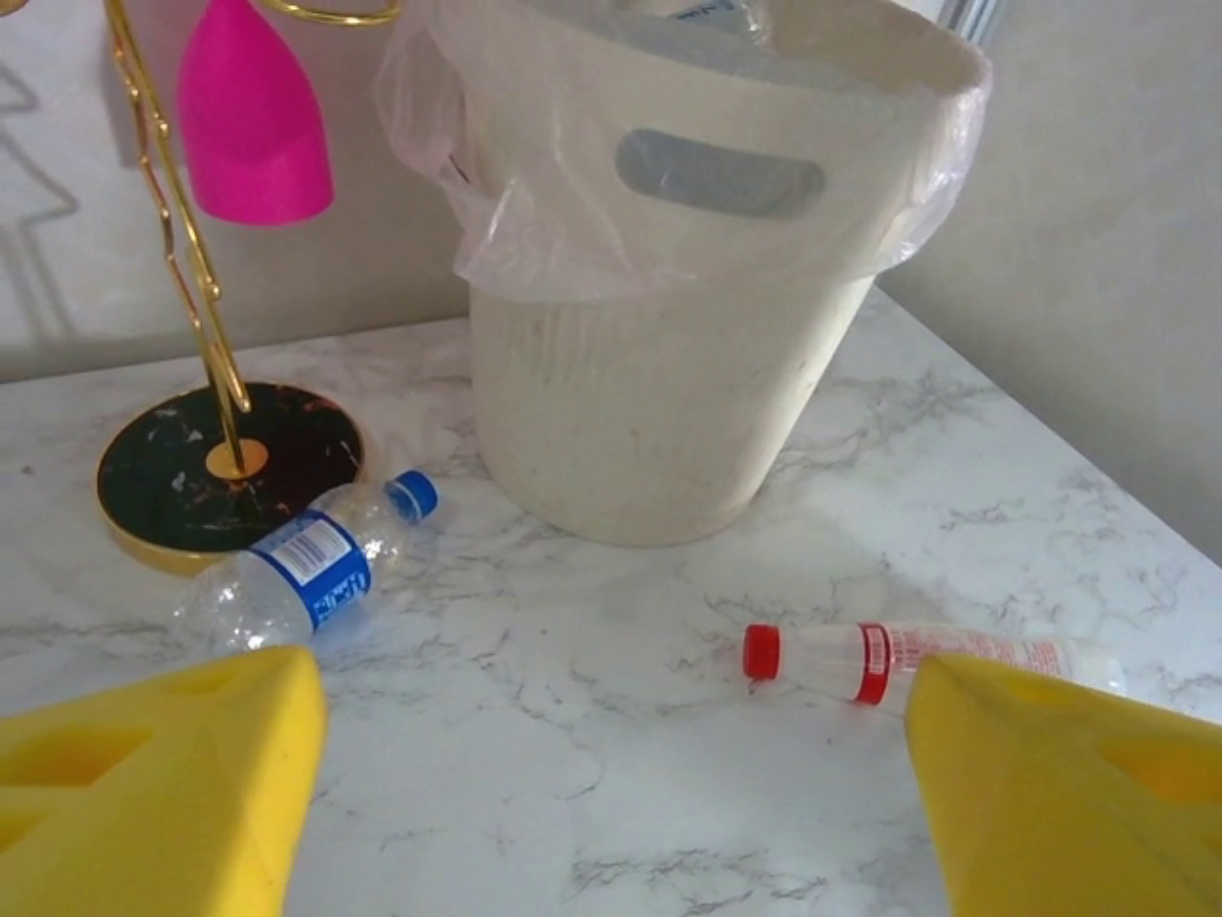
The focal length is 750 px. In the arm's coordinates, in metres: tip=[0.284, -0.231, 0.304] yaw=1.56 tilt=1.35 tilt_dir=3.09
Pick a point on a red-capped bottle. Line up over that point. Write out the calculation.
Red-capped bottle: at (873, 660)
Going straight down, the gripper lands: below the image
Offset right in the image ~ 0.187 m
Offset up in the image ~ 0.179 m
Image right, in the arm's axes = (cos(yaw), sin(yaw)) = (cos(1.56), sin(1.56)) = (0.011, 1.000)
Image up, in the arm's axes = (-sin(yaw), cos(yaw)) = (-1.000, 0.011)
Move = offset right * image right + offset up * image up = 0.187 * (0.011, 1.000) + 0.179 * (-1.000, 0.011) = (-0.177, 0.189) m
Target = tip + move = (0.284, -0.231) + (-0.177, 0.189) = (0.107, -0.042) m
Length of the move = sqrt((-0.177)**2 + 0.189**2) = 0.259 m
Already lined up (within 0.02 m)? 0.259 >= 0.02, so no
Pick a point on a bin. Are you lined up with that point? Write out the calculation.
Bin: at (650, 402)
Going straight down, the gripper lands: below the image
Offset right in the image ~ 0.046 m
Offset up in the image ~ 0.269 m
Image right, in the arm's axes = (cos(yaw), sin(yaw)) = (cos(1.56), sin(1.56)) = (0.011, 1.000)
Image up, in the arm's axes = (-sin(yaw), cos(yaw)) = (-1.000, 0.011)
Move = offset right * image right + offset up * image up = 0.046 * (0.011, 1.000) + 0.269 * (-1.000, 0.011) = (-0.268, 0.049) m
Target = tip + move = (0.284, -0.231) + (-0.268, 0.049) = (0.016, -0.182) m
Length of the move = sqrt((-0.268)**2 + 0.049**2) = 0.272 m
Lined up (within 0.02 m)? 0.272 >= 0.02, so no
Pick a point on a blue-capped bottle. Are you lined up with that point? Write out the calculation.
Blue-capped bottle: at (306, 574)
Going straight down, the gripper lands: below the image
Offset right in the image ~ -0.118 m
Offset up in the image ~ 0.186 m
Image right, in the arm's axes = (cos(yaw), sin(yaw)) = (cos(1.56), sin(1.56)) = (0.011, 1.000)
Image up, in the arm's axes = (-sin(yaw), cos(yaw)) = (-1.000, 0.011)
Move = offset right * image right + offset up * image up = -0.118 * (0.011, 1.000) + 0.186 * (-1.000, 0.011) = (-0.187, -0.116) m
Target = tip + move = (0.284, -0.231) + (-0.187, -0.116) = (0.097, -0.347) m
Length of the move = sqrt((-0.187)**2 + (-0.116)**2) = 0.220 m
Lined up (within 0.02 m)? 0.220 >= 0.02, so no
